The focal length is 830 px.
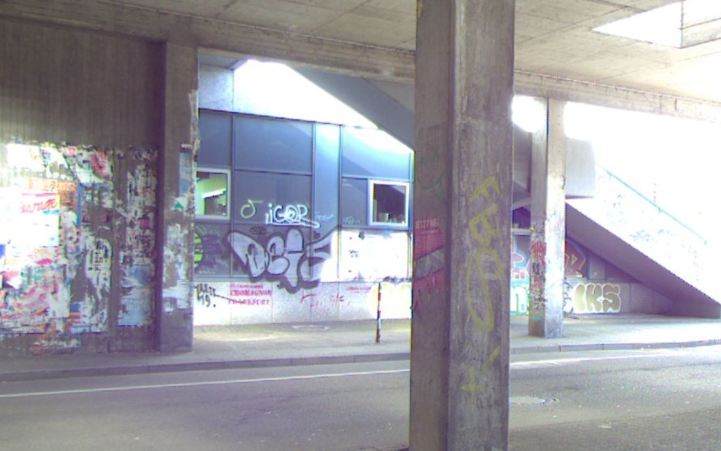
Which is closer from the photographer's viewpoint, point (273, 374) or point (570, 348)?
point (273, 374)

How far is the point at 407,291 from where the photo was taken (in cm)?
551

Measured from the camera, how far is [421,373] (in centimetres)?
533

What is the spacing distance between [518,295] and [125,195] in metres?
10.4

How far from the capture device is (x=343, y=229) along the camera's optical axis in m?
17.8

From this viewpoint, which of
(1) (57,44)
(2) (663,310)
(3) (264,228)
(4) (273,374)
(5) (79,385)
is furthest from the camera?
(2) (663,310)

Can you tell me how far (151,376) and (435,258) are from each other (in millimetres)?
5941

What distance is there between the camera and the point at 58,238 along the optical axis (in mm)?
12170

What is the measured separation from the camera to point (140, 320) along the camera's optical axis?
12626mm

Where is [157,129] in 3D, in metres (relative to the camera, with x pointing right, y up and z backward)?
(-2.95, 1.35, -12.66)

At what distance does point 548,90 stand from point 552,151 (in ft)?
3.68

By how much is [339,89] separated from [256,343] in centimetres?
524

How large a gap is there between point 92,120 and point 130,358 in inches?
134

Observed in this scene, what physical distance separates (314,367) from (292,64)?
6716mm

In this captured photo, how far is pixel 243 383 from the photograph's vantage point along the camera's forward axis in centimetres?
948

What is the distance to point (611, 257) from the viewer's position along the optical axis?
20672 millimetres

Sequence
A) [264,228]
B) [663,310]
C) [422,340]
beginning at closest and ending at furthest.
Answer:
[422,340], [264,228], [663,310]

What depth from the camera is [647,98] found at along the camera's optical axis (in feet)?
55.3

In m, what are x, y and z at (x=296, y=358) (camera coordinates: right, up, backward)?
(-0.90, -1.86, -12.12)

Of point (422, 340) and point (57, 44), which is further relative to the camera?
point (57, 44)

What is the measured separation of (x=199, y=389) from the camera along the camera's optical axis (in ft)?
30.4

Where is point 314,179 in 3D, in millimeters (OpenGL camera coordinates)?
(-926, 904, -17624)
